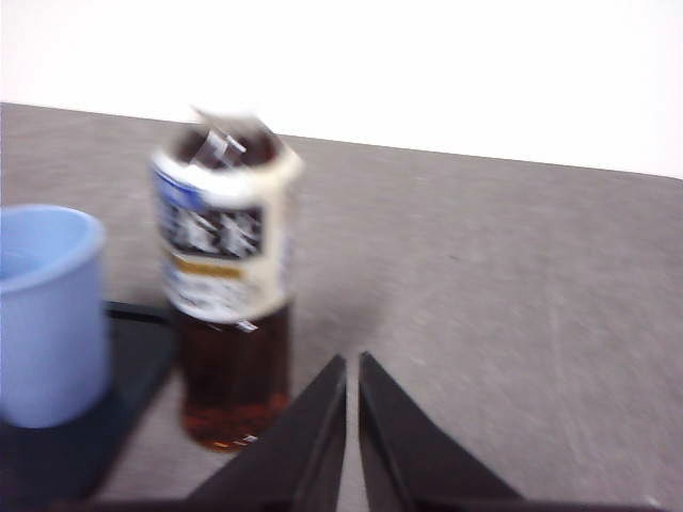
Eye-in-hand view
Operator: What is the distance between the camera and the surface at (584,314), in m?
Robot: Its depth is about 0.415 metres.
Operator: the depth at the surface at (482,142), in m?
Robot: Estimated at 0.705 metres.
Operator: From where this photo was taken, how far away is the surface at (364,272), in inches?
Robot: The surface at (364,272) sits about 17.2 inches away.
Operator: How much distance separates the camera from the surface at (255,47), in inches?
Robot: I'd say 26.0 inches.
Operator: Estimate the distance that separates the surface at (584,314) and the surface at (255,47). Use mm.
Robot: Straight line: 531 millimetres.
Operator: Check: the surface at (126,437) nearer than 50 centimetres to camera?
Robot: yes
